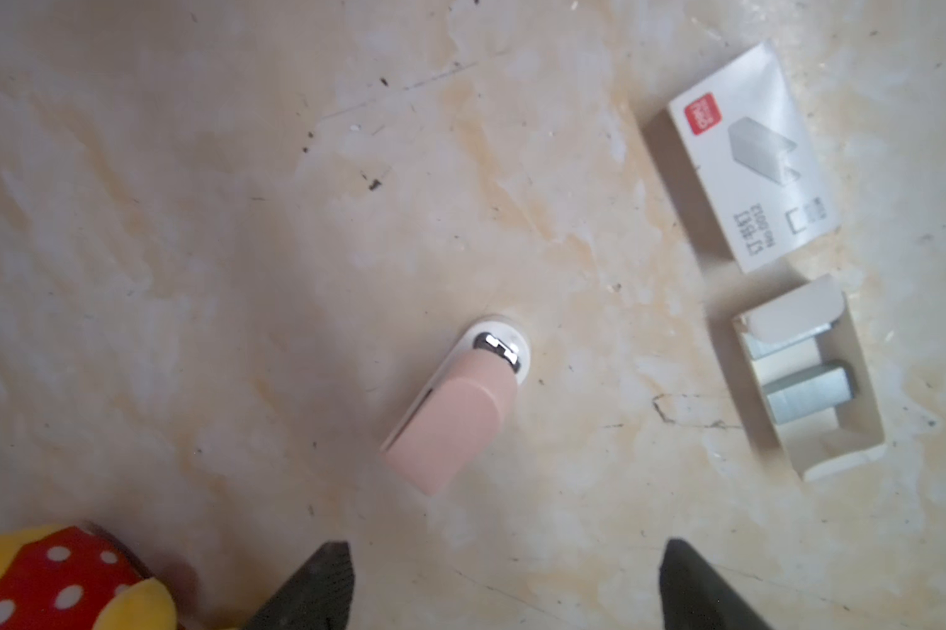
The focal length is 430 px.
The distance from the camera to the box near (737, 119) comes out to 4.8 inches.
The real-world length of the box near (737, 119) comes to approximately 2.1 inches.
